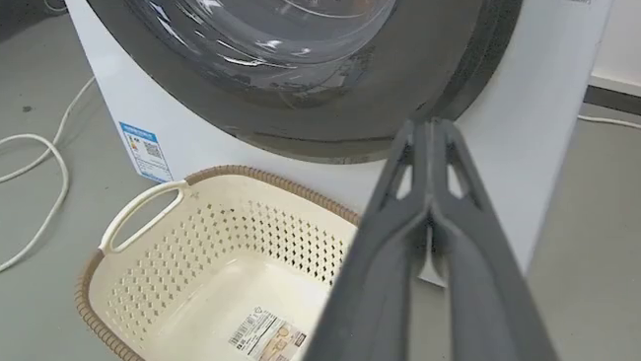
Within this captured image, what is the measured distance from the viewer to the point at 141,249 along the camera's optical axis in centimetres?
63.4

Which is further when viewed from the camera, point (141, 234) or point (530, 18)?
point (141, 234)

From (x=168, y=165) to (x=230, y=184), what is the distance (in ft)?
0.52

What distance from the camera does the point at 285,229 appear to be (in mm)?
682

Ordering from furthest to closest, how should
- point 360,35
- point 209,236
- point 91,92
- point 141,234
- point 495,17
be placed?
point 91,92, point 209,236, point 141,234, point 360,35, point 495,17

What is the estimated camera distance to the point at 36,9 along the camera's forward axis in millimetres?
1402

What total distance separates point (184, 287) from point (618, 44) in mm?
836

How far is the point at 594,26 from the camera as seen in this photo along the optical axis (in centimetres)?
31.7

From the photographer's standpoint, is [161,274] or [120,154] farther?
[120,154]

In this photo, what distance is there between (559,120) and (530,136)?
34 mm

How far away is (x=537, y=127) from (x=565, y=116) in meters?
0.03

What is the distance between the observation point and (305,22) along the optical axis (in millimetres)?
507

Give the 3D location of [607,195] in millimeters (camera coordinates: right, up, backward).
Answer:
(481, -33, -753)

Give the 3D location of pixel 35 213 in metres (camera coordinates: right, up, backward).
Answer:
(-0.441, -0.047, -0.862)

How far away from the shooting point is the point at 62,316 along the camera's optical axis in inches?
28.45

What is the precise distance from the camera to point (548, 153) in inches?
16.33

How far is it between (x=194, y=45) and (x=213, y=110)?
73 millimetres

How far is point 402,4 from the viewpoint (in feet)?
1.20

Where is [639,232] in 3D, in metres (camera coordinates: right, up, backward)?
(0.496, -0.089, -0.696)

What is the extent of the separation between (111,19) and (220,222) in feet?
0.95

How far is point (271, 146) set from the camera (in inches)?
21.52

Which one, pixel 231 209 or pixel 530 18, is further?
pixel 231 209

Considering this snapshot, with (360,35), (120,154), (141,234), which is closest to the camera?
(360,35)
